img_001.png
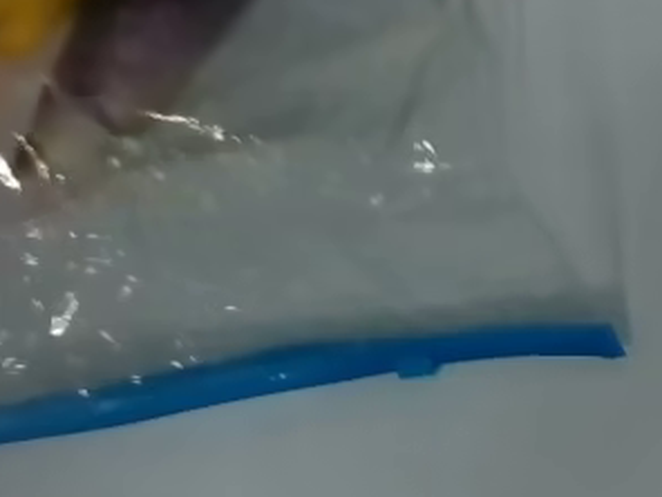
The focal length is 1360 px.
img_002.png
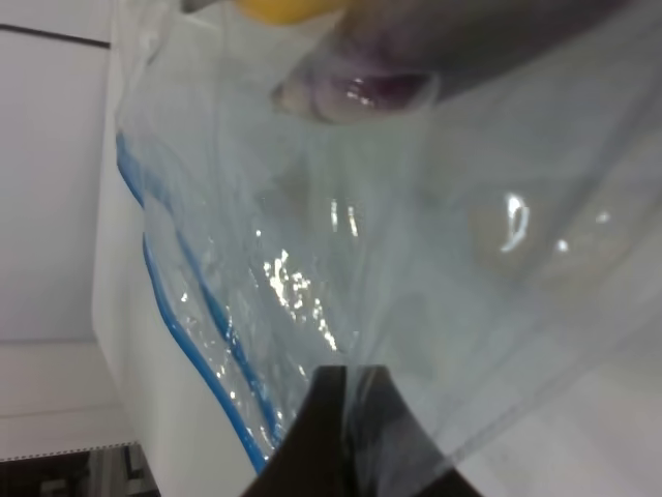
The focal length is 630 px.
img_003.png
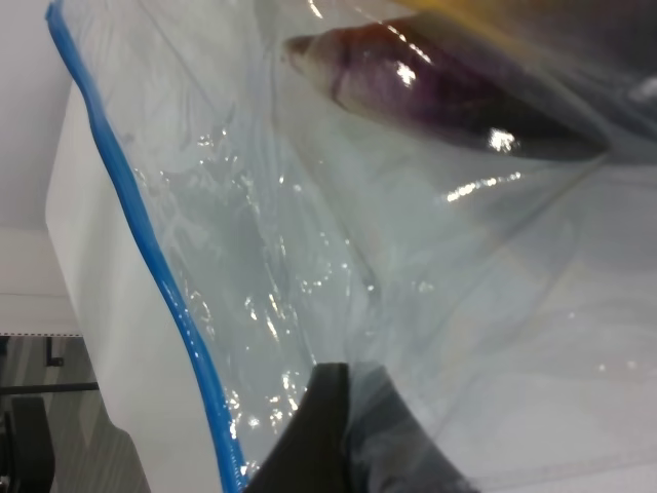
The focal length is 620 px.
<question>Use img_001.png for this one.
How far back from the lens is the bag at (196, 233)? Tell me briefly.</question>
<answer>Estimated at 37.1 cm.</answer>
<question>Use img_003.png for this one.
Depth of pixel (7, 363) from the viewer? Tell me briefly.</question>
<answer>278.0 cm, roughly.</answer>
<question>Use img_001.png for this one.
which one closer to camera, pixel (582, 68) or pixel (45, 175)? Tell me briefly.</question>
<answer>Pixel (582, 68), I think.</answer>
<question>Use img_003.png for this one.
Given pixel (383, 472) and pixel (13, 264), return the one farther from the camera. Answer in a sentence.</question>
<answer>Pixel (13, 264) is the farther one.</answer>
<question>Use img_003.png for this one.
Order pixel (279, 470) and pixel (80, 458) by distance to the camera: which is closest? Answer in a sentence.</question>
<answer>Pixel (279, 470) sits closer.</answer>
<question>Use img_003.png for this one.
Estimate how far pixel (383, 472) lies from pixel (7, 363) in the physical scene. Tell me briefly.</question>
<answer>Just about 309.1 cm.</answer>
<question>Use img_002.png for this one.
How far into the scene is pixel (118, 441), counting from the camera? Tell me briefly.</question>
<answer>Close to 141.6 cm.</answer>
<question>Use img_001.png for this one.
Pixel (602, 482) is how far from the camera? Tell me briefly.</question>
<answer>Somewhere near 28.2 cm.</answer>
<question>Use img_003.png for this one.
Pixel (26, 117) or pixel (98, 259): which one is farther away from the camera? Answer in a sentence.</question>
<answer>I think pixel (26, 117).</answer>
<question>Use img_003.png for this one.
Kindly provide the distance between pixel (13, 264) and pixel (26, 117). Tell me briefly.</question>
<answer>Looks like 64.8 cm.</answer>
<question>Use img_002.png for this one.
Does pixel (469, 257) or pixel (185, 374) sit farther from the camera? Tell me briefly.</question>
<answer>Probably pixel (185, 374).</answer>
